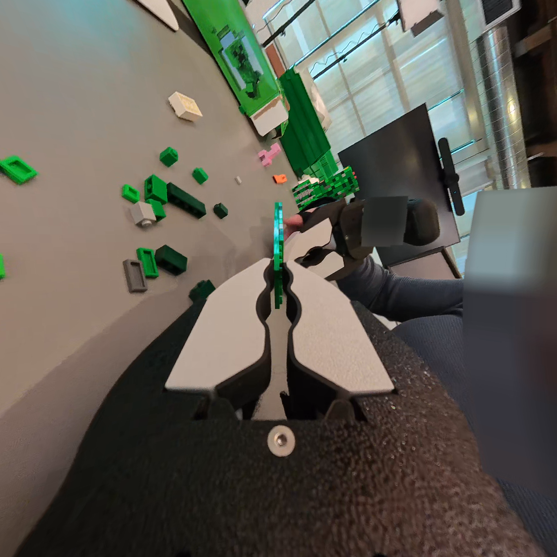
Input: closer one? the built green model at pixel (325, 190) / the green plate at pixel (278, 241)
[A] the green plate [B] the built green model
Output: A
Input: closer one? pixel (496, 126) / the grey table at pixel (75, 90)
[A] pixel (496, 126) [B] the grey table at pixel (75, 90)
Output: B
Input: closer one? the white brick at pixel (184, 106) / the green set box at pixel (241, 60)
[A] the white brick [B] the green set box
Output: A
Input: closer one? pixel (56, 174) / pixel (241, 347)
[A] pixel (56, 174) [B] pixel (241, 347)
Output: B
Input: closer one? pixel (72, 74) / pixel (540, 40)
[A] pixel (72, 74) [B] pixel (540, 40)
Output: A
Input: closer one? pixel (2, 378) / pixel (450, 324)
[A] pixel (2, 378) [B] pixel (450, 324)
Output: A
